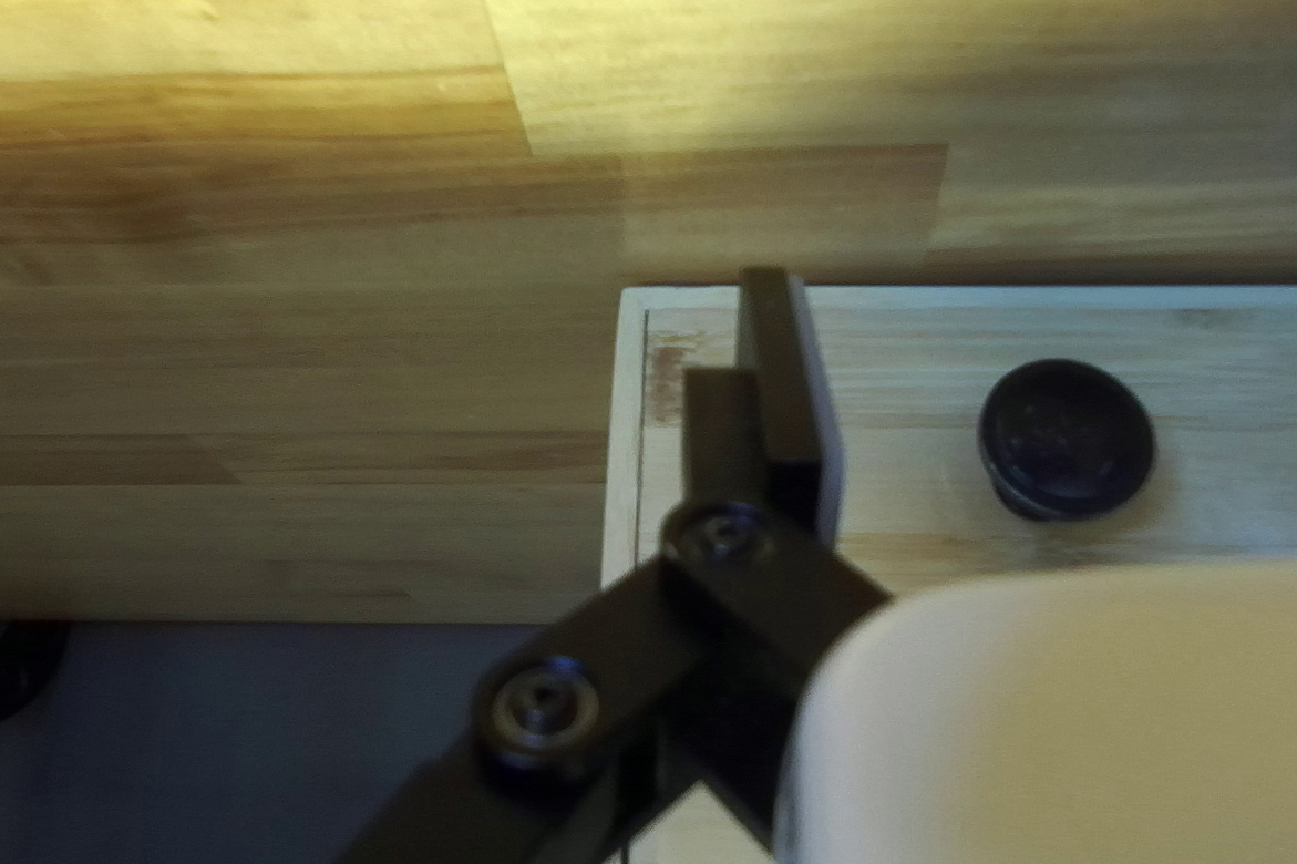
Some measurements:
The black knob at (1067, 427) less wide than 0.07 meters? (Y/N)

Y

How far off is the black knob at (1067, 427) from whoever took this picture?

Estimated at 213 millimeters.

